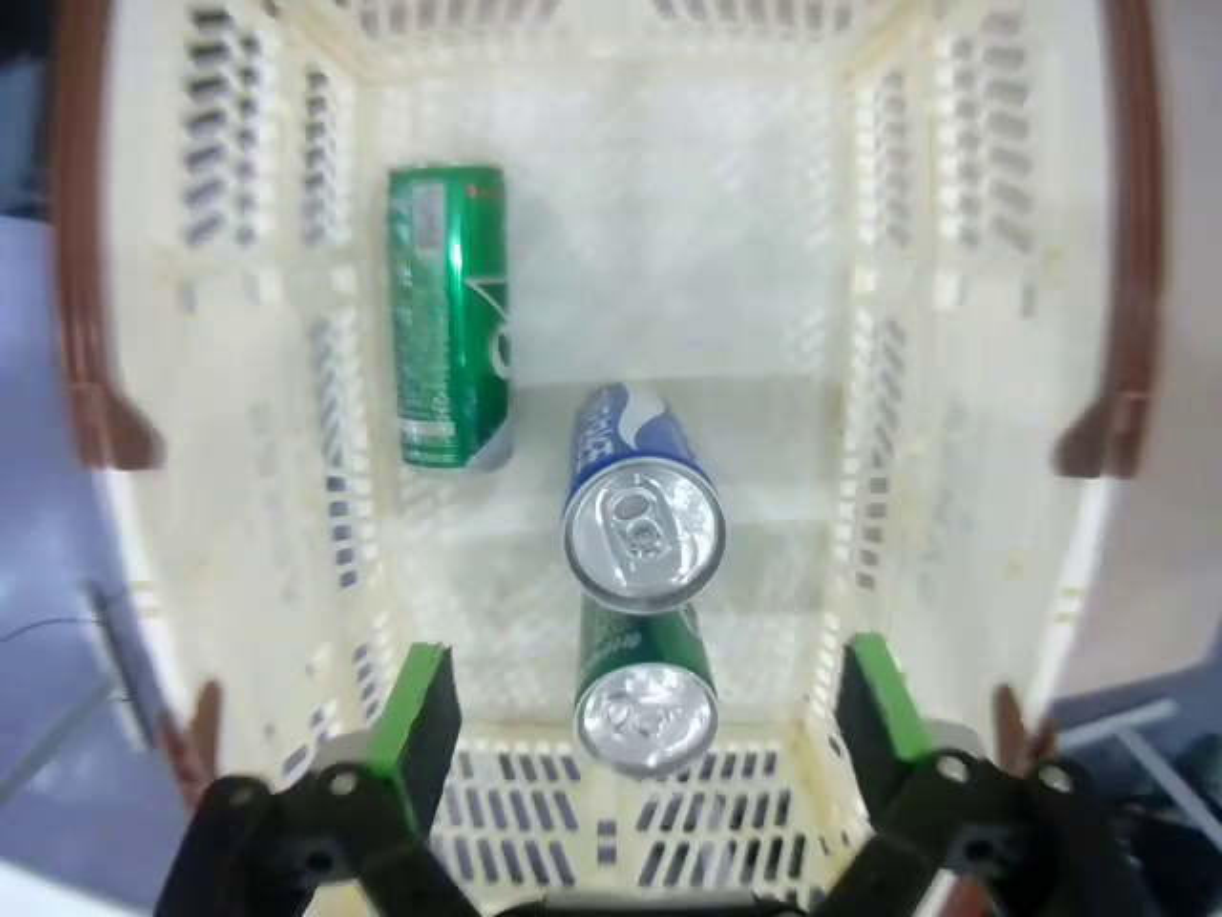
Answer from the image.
from the camera's view, the green can seen at <453, 314> is, relative to the blue can seen at <640, 503>, on the left.
Considering only the image's vertical axis, the way the blue can seen at <640, 503> lies from the green can seen at <453, 314> is down.
